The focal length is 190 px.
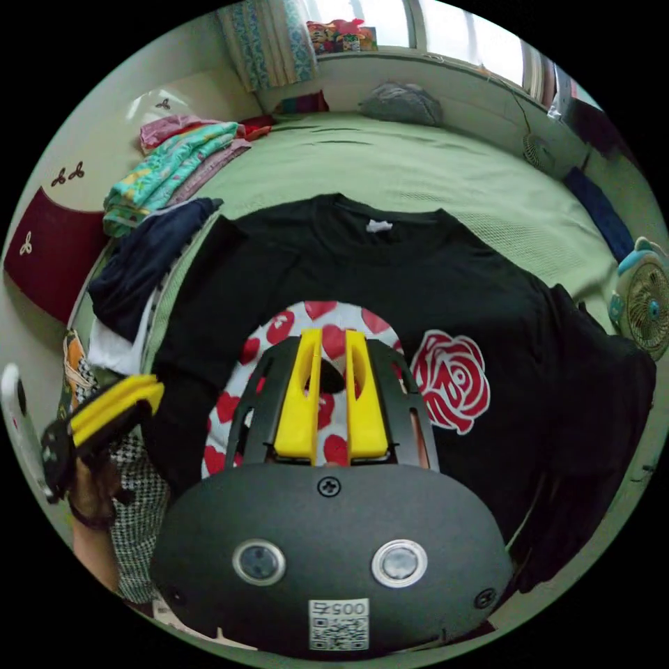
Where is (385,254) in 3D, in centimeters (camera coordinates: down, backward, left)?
(-10.9, -23.6, -6.3)

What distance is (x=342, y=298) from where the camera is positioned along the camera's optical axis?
217mm

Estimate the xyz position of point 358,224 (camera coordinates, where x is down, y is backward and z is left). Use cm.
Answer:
(-16.4, -25.3, -3.2)

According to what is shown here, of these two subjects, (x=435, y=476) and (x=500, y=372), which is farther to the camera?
(x=500, y=372)

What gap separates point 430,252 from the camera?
0.234 m

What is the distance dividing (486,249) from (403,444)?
0.317 m

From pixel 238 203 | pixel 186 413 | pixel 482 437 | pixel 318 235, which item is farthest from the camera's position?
pixel 238 203

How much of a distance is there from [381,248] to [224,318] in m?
0.223

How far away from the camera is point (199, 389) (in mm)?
204

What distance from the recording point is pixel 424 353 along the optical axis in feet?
0.607

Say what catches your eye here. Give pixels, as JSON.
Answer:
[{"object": "small fan", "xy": [644, 306]}]

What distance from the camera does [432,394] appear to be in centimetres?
17.9

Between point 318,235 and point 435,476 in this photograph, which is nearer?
point 435,476

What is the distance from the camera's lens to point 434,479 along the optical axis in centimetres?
4.4

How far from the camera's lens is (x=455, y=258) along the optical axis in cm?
22.9

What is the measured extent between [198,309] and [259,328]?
10.4cm

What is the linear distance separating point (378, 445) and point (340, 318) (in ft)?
0.514

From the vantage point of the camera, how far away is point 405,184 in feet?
0.972
